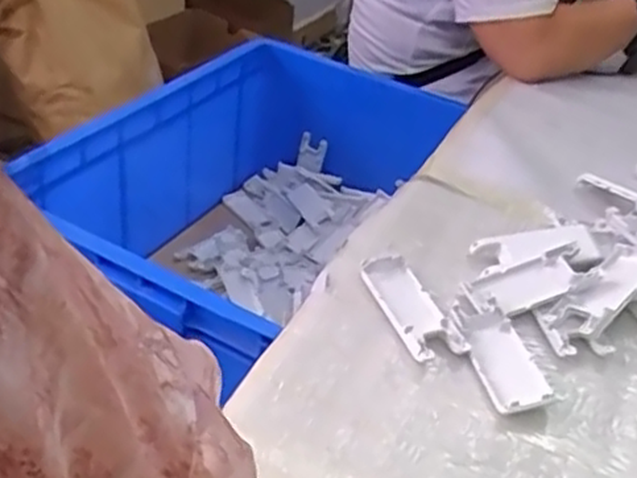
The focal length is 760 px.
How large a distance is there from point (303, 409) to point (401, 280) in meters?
0.152

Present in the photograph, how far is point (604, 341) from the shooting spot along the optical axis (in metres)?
0.555

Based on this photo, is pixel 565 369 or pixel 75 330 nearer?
pixel 75 330

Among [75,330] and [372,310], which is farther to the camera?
[372,310]

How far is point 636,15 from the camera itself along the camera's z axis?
3.096ft

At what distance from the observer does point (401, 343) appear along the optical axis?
0.544m

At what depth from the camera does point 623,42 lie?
98.5cm

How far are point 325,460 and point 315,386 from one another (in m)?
0.061

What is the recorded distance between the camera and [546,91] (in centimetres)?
92.3

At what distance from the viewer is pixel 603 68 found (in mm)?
994

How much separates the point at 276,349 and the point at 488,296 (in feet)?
0.546

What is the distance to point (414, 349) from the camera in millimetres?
539

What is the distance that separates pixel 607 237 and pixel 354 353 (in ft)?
0.880

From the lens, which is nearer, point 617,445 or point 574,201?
point 617,445

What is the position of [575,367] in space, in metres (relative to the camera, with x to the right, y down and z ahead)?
(0.184, 0.092, 0.552)

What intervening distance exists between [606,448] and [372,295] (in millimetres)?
192

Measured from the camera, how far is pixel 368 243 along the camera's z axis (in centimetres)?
63.1

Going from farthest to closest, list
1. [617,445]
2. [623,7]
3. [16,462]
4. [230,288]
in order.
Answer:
1. [623,7]
2. [230,288]
3. [617,445]
4. [16,462]

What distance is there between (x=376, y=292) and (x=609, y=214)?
22.8 centimetres

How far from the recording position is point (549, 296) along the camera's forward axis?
592 mm

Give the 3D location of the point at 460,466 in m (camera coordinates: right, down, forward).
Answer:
(0.087, 0.139, 0.467)

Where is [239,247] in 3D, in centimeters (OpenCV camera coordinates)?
(-6.5, 0.7, 61.6)

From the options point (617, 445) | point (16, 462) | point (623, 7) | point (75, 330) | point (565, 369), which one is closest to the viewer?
point (16, 462)
